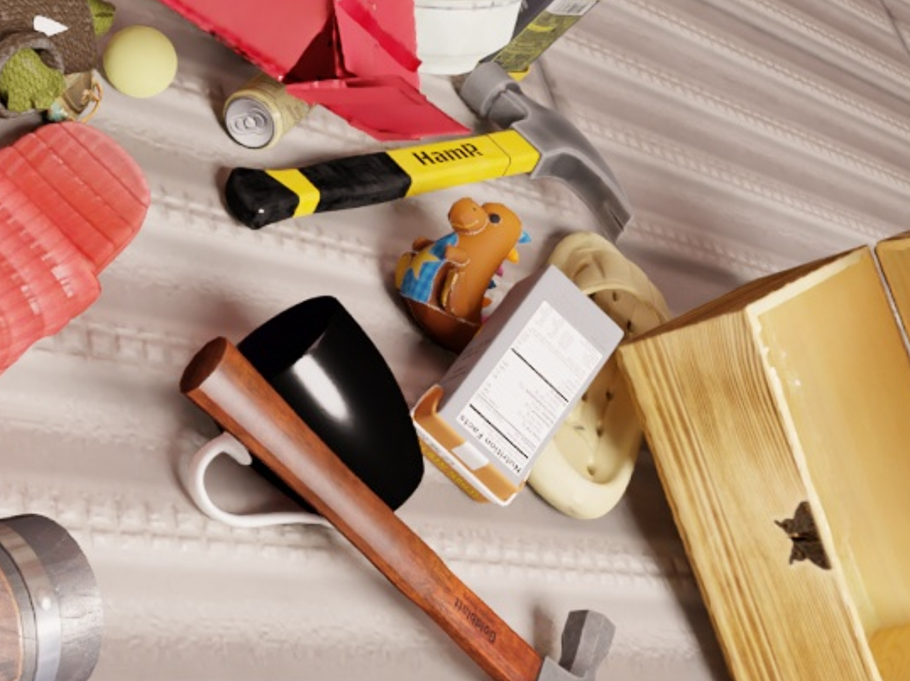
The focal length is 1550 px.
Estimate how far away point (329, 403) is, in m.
0.726
